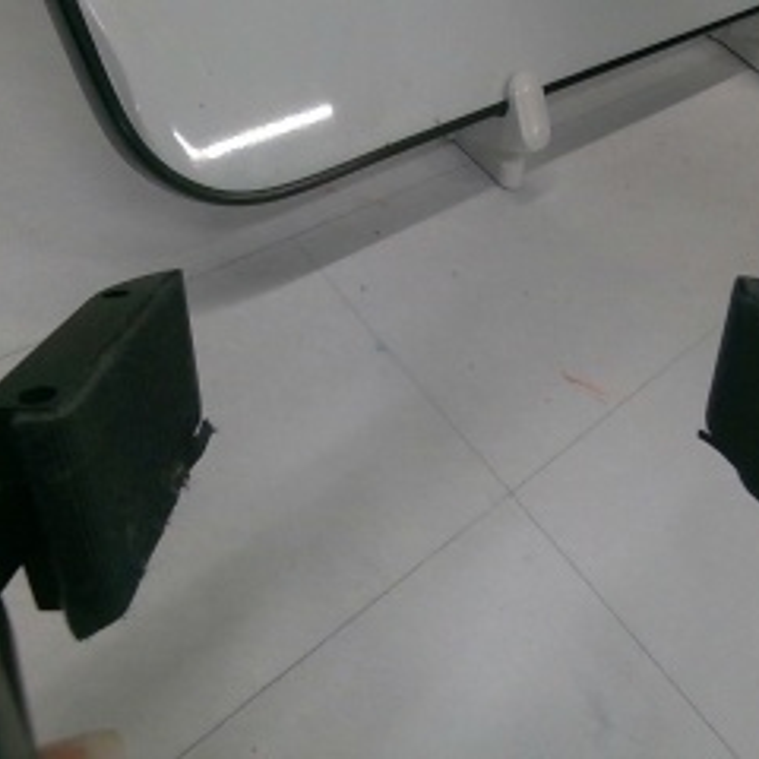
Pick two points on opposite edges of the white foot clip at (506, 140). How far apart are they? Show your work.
Physical span ~ 2.7 cm
Edges: (482, 165), (545, 102)
Apparent span = sqrt((545 - 482)**2 + (165 - 102)**2) = 89 px
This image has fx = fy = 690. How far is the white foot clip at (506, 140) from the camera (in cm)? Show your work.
Distance = focal length * physical span / apparent span = 690 * 2.7 / 89 = 20.9 cm
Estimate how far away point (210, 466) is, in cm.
15.0
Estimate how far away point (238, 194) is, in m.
0.15
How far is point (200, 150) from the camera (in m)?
0.15
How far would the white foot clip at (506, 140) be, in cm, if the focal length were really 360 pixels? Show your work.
Distance = focal length * physical span / apparent span = 360 * 2.7 / 89 = 10.9 cm
